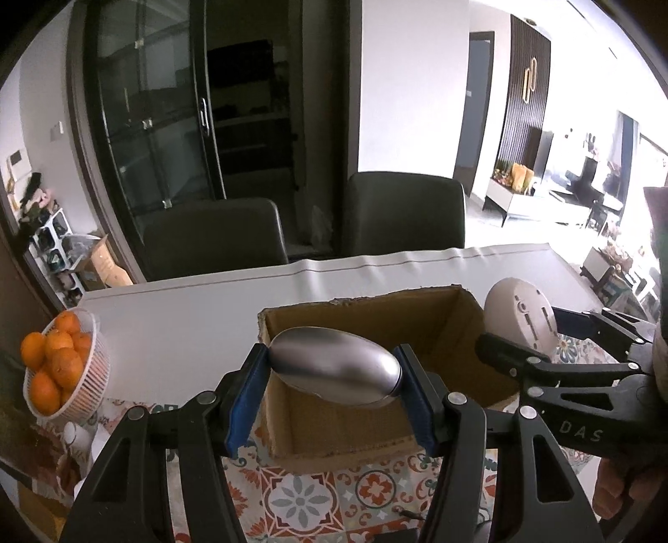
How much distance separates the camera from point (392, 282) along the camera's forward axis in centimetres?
50.1

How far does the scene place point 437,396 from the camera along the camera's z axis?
2.95 inches

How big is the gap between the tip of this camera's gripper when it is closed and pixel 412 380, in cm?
5.3

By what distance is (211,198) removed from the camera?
4.229ft

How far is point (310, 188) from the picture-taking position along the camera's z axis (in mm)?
1499

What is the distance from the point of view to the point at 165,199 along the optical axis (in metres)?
1.231

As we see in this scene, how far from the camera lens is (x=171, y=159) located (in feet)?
3.550

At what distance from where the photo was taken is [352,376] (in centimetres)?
9.1

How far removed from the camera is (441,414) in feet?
0.221

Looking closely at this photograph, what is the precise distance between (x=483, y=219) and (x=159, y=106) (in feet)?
9.236

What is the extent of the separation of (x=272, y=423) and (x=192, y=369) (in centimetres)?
25.1

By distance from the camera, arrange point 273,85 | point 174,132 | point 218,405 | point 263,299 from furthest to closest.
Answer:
point 273,85
point 174,132
point 263,299
point 218,405

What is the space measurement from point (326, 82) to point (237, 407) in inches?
58.29

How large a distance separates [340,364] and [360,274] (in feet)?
1.423

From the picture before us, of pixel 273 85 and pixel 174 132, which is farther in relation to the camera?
pixel 273 85

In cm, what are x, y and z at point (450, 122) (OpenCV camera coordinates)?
(65.2, -88.1, 108.8)

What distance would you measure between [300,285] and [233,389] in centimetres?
41.8

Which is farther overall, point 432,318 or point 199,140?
point 199,140

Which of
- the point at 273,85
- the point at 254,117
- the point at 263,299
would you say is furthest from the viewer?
the point at 254,117

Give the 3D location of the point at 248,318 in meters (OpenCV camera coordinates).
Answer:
(-0.145, 0.061, 0.434)

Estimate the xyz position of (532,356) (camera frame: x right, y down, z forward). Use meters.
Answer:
(0.102, 0.037, 0.097)

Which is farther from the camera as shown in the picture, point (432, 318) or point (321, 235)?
point (321, 235)

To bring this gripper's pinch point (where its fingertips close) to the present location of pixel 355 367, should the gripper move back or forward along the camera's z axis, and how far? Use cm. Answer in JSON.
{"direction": "back", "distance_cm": 3.9}

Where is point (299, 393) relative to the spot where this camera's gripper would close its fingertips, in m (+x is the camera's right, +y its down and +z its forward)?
(-0.043, 0.113, 0.195)

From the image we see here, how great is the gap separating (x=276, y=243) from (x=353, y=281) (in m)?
0.191

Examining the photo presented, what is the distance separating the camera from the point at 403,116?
105.6 centimetres

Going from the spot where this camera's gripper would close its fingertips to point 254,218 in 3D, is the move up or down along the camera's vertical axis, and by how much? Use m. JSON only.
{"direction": "up", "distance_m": 0.178}
